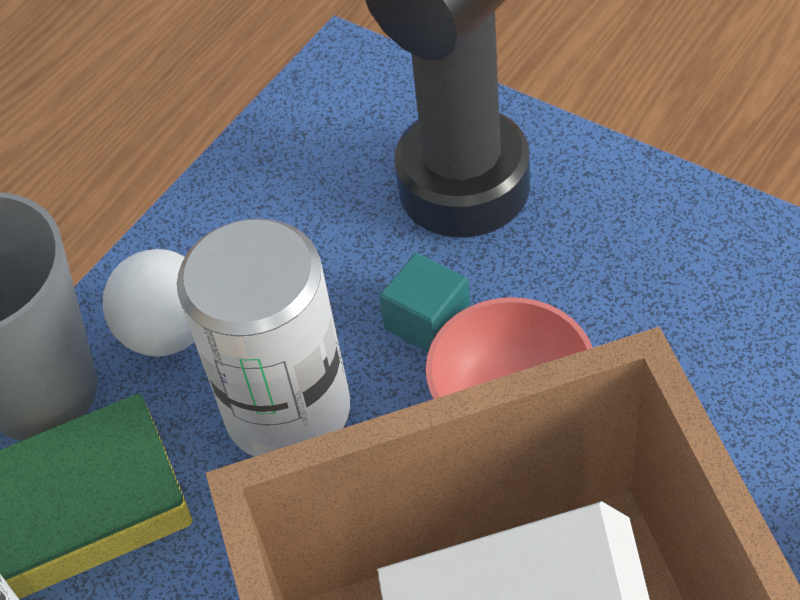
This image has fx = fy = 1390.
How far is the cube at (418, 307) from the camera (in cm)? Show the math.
True span ~ 4.6 cm
Edges: (396, 334), (450, 270)
Apparent span = sqrt((450 - 396)**2 + (334 - 270)**2) = 84 px
Depth = focal length * true span / apparent span = 1390 * 4.6 / 84 = 76.1 cm
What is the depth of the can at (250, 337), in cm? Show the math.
True span ~ 6.4 cm
Edges: (199, 354), (331, 311)
Apparent span = sqrt((331 - 199)**2 + (354 - 311)**2) = 139 px
Depth = focal length * true span / apparent span = 1390 * 6.4 / 139 = 64.0 cm
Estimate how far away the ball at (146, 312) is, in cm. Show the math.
True span ~ 5.4 cm
Edges: (140, 252), (151, 355)
Apparent span = sqrt((151 - 140)**2 + (355 - 252)**2) = 104 px
Depth = focal length * true span / apparent span = 1390 * 5.4 / 104 = 72.2 cm
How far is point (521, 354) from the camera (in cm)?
72.4
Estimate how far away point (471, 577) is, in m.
0.508
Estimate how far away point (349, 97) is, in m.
0.851
